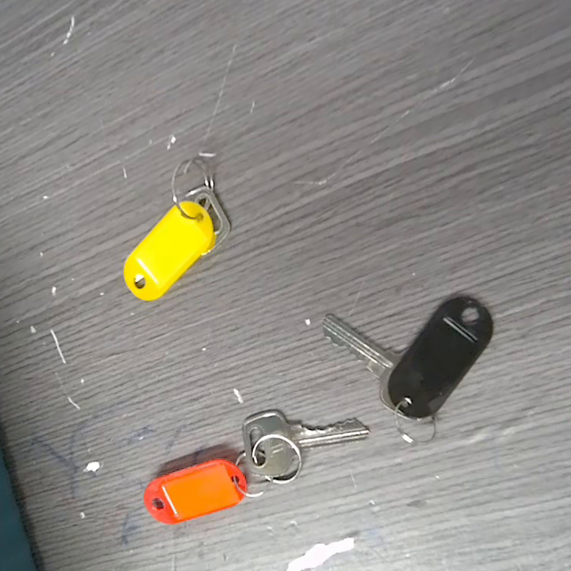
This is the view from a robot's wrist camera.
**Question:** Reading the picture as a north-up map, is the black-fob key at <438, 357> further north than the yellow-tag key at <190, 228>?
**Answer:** No

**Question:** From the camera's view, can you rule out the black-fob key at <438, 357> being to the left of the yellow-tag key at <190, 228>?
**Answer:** Yes

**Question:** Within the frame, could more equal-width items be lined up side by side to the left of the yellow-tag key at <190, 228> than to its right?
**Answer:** No

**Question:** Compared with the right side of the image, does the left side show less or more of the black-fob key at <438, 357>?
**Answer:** Less

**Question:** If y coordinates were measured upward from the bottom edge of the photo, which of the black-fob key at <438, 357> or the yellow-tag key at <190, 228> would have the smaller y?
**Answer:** The black-fob key

